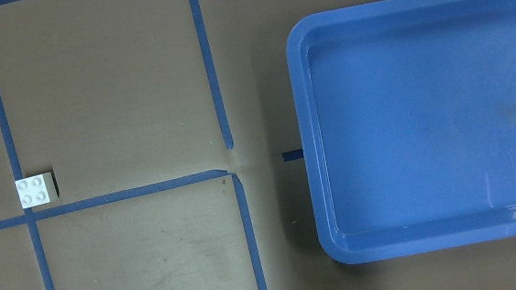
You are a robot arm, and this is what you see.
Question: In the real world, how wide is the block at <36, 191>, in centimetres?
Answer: Approximately 4.4 cm

